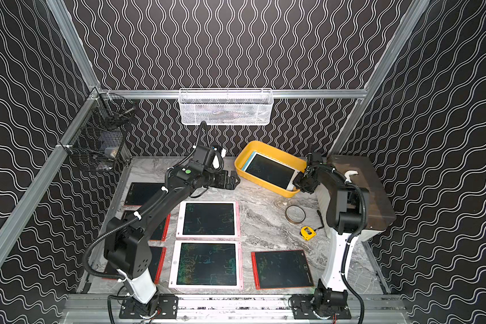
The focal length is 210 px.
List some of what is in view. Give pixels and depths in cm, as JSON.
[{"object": "black wire mesh basket", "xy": [98, 140], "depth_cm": 91.8}, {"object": "white wire mesh basket", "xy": [200, 106], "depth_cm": 129.8}, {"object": "yellow tape measure", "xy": [307, 233], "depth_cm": 91.8}]
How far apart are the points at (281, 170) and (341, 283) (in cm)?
64.4
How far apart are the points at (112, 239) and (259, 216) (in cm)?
68.0
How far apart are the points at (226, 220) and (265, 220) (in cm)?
17.9
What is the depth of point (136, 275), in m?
0.486
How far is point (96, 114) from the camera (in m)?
0.978
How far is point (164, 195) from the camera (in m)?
0.524
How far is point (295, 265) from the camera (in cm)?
85.3
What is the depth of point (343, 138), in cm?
111.9
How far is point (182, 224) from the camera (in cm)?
96.1
